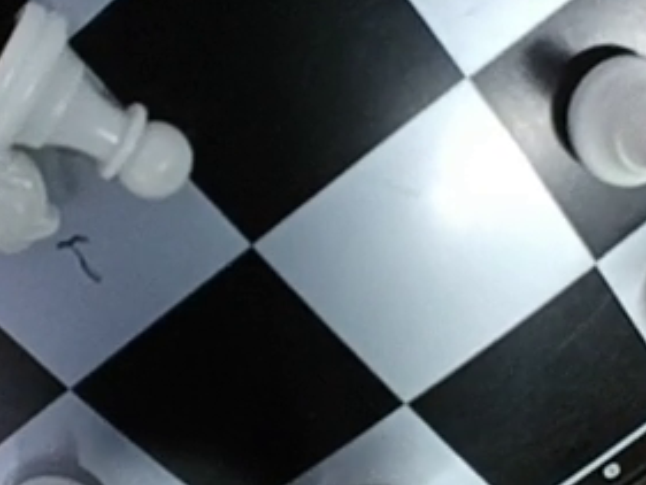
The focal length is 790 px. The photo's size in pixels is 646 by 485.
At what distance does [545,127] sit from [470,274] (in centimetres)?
2.1

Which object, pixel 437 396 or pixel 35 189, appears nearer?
pixel 35 189

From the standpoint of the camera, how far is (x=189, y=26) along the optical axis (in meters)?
0.081

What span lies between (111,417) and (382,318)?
0.038m

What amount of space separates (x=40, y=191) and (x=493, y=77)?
5.2 centimetres

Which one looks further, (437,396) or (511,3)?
(437,396)

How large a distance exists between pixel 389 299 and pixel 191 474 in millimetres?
38

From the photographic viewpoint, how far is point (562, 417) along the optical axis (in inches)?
4.32

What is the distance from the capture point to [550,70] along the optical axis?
3.44 inches

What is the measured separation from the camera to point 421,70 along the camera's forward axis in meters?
0.086

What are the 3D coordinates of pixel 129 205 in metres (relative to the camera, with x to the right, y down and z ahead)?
(-0.022, -0.004, 0.089)

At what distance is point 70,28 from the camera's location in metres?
0.080

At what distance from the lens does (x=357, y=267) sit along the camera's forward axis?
3.75 inches

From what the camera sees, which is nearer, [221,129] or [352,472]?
[221,129]

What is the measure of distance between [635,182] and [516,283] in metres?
0.020

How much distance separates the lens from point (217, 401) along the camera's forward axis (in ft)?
0.332

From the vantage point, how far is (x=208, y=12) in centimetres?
8.1

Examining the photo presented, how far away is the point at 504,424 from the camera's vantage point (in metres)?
0.109

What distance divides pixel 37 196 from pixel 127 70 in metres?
0.017

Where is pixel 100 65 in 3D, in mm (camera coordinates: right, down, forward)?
(-24, -19, 82)

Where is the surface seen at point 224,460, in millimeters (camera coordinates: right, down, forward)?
(-14, 30, 106)
